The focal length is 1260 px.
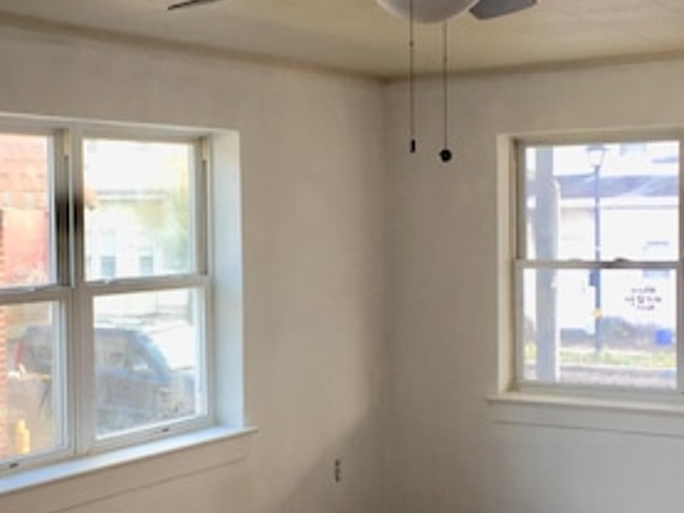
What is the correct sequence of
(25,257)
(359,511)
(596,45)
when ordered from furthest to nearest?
(359,511)
(596,45)
(25,257)

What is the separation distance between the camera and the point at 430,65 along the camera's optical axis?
5.57 metres

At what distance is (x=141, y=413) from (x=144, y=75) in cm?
129

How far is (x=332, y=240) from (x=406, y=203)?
0.54m

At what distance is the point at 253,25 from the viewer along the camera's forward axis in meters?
4.34

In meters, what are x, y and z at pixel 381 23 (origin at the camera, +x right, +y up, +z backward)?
(0.13, 0.80, -4.35)

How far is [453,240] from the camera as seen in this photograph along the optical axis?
5.97m

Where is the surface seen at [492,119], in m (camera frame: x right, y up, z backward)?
(0.68, 0.62, -5.84)

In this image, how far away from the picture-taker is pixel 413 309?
20.1 feet

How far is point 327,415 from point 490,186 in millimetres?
1295

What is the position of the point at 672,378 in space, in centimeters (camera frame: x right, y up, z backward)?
(144, -54, -562)

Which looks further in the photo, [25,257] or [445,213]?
[445,213]

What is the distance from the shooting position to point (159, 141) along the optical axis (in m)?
4.91

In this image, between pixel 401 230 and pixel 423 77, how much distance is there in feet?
2.42

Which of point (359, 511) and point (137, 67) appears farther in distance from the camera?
point (359, 511)

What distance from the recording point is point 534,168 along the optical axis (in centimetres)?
595

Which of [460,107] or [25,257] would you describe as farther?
[460,107]

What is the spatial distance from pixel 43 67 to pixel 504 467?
9.66 feet

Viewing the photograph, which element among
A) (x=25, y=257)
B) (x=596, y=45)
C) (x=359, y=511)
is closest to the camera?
(x=25, y=257)

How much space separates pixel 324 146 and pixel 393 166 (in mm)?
563

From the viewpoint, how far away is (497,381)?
19.4 ft

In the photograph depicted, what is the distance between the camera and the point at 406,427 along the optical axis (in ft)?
20.2

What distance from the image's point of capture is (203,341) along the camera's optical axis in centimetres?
516
